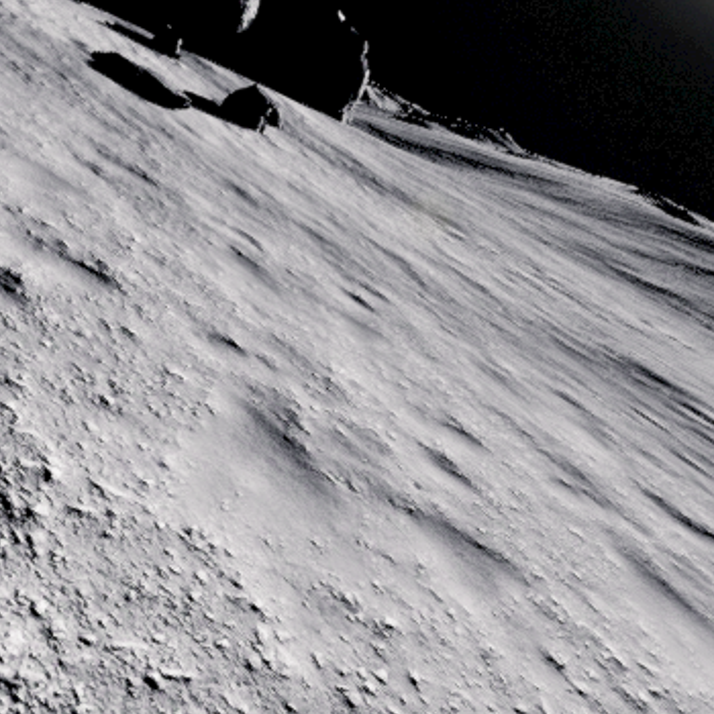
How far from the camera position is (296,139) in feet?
84.2

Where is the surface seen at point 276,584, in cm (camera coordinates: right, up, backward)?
(-46, -126, -369)

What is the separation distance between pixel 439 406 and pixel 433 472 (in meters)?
1.71

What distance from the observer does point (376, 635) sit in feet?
12.4

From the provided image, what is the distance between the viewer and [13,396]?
372 centimetres

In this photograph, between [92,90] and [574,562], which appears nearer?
[574,562]

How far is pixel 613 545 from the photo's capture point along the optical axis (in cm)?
686

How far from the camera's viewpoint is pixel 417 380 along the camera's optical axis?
8089mm

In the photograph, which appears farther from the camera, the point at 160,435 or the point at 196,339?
the point at 196,339

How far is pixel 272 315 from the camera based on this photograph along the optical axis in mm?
7354

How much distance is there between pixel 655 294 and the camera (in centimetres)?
3507

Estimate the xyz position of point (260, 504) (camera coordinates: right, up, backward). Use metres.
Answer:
(-0.64, -0.94, -4.22)

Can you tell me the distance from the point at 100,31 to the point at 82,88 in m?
10.4

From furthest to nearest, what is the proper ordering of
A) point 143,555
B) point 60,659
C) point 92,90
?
point 92,90 > point 143,555 > point 60,659

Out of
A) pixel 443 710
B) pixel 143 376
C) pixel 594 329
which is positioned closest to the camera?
pixel 443 710

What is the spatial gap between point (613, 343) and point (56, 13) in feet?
63.6

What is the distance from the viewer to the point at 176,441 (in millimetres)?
4276

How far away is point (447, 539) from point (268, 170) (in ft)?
41.9

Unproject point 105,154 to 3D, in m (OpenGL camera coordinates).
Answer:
(-3.71, 2.99, -9.19)

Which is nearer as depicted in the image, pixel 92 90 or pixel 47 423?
pixel 47 423

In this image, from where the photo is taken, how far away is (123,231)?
697 centimetres

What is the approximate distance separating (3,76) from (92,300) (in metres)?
6.82

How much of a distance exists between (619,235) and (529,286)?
117 ft
